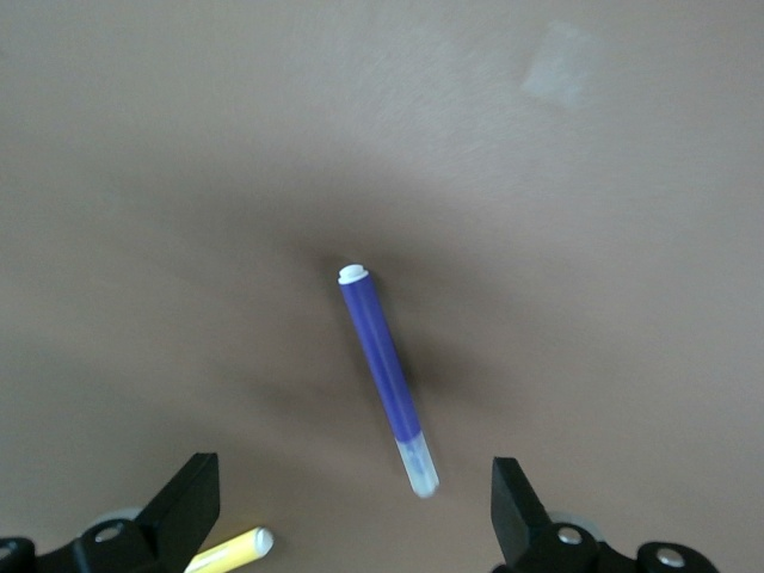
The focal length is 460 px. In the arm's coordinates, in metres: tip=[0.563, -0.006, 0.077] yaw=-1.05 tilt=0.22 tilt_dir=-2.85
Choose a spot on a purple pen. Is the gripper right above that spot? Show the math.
Purple pen: pixel (384, 373)
Going straight down, the gripper lands at: (372, 371)
Offset right in the picture ~ 0.006 m
Offset up in the picture ~ -0.001 m
Picture right, in the arm's axes = (cos(yaw), sin(yaw)) = (cos(-1.05), sin(-1.05)) = (0.498, -0.867)
Picture up, in the arm's axes = (-sin(yaw), cos(yaw)) = (0.867, 0.498)
Move = offset right * picture right + offset up * picture up = 0.006 * (0.498, -0.867) + (-0.001) * (0.867, 0.498) = (0.002, -0.006) m
Target = tip + move = (0.563, -0.006) + (0.002, -0.006) = (0.565, -0.012) m
Length of the move = sqrt(0.002**2 + (-0.006)**2) = 0.006 m
Lined up (within 0.02 m)? 0.006 < 0.02, so yes
